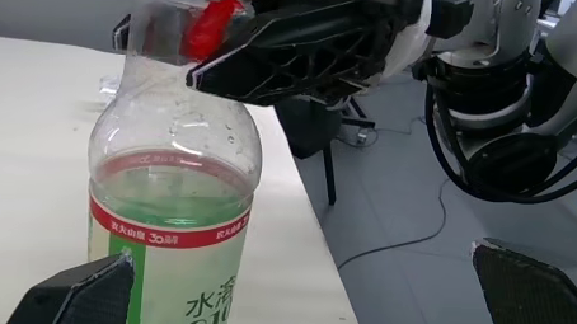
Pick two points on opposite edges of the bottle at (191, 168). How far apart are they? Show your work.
Real span ~ 5.8 cm
Edge pixels: (90, 165), (259, 170)
Span in pixels = sqrt((259 - 90)**2 + (170 - 165)**2) = 169 px
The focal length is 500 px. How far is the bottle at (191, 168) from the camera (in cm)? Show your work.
Depth = focal length * real span / span in pixels = 500 * 5.8 / 169 = 17.2 cm
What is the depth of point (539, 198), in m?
0.350
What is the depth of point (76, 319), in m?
0.073
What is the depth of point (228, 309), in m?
0.213
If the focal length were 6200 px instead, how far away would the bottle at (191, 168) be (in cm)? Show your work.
Depth = focal length * real span / span in pixels = 6200 * 5.8 / 169 = 212.8 cm
